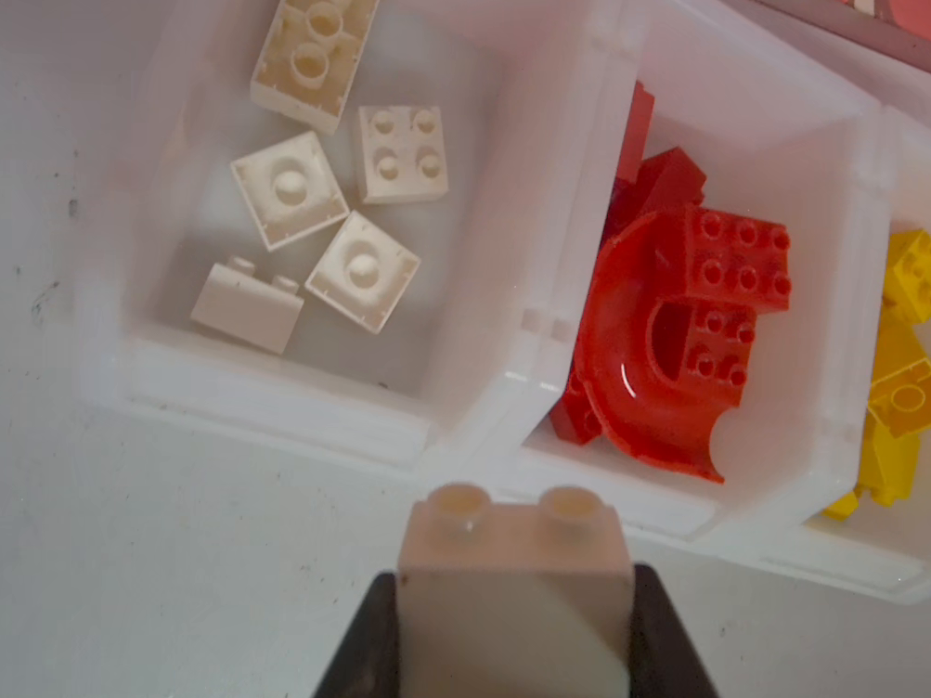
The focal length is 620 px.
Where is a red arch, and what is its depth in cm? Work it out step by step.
Position in the image: (635, 390)
Edges: (643, 462), (712, 210)
Size in the image = √((712 − 643)² + (462 − 210)²) = 261 px
Physical size ≈ 9.4 cm
Distance = focal length × physical size / size in the image = 620 × 9.4 / 261 = 22.3 cm
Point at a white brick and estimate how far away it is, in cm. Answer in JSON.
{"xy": [514, 641], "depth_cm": 8.0}
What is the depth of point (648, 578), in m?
0.084
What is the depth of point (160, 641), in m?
0.210
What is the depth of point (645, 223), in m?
0.241
